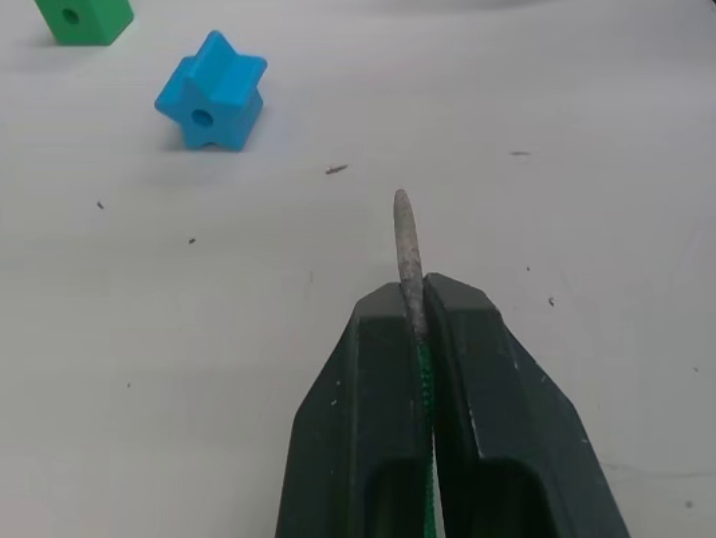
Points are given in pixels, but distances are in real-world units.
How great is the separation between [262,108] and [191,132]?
3.4 centimetres

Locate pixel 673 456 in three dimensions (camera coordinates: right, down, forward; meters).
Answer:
(0.065, 0.039, 0.107)

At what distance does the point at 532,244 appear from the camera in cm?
14.7

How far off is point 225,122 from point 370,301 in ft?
0.373

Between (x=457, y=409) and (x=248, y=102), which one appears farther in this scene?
(x=248, y=102)

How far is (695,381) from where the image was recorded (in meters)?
0.117

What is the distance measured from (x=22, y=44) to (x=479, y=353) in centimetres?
28.8

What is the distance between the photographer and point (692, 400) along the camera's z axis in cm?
11.4

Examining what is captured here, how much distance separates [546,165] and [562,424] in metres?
0.122

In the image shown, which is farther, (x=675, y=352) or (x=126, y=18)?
(x=126, y=18)

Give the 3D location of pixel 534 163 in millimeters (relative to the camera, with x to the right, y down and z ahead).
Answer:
(57, -34, 169)

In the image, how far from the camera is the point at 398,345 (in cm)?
7.2

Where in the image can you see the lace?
[424,362]

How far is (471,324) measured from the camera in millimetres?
75

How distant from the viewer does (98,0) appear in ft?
0.754

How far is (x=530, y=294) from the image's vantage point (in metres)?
0.136

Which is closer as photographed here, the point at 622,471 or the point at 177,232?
the point at 622,471

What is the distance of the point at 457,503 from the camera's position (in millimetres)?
64
